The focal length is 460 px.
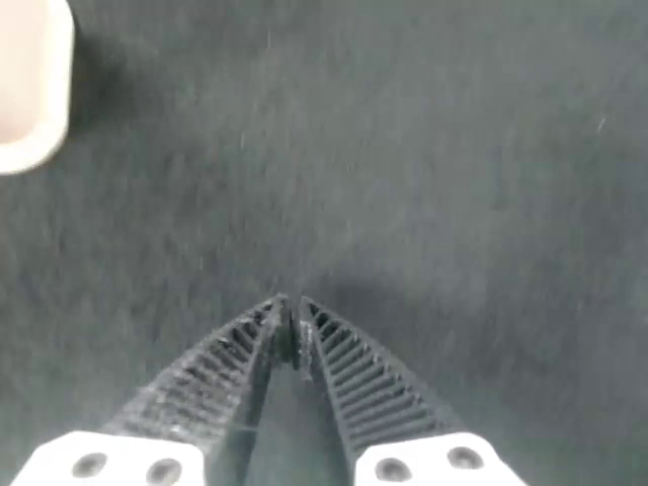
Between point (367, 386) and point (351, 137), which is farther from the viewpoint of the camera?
point (351, 137)

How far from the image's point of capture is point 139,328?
145 millimetres

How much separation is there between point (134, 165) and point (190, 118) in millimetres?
27

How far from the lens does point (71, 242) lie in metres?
0.161

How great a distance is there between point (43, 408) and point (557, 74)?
0.738 feet

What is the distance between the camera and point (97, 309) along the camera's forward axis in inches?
5.78

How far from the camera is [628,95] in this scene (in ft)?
0.609

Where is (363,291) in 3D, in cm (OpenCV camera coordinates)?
(1.6, 2.0, 16.3)

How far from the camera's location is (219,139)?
0.170m

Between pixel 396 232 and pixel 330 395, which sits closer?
pixel 330 395

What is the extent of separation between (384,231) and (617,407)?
0.330ft

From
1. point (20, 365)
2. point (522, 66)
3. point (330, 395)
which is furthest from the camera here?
point (522, 66)

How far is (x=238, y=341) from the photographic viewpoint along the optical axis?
11.2 cm

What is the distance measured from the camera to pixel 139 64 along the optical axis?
0.174 meters

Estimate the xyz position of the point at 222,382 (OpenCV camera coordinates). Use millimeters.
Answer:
(-20, 30, 95)

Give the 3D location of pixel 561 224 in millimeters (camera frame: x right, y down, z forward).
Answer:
(89, -4, 170)

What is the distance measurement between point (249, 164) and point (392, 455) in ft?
0.385

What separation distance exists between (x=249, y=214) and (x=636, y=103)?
0.526 ft

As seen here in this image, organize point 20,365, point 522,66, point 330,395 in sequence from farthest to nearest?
point 522,66 → point 20,365 → point 330,395

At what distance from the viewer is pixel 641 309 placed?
0.165m

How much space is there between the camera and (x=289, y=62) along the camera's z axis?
0.177 meters

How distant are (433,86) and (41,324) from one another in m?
0.166
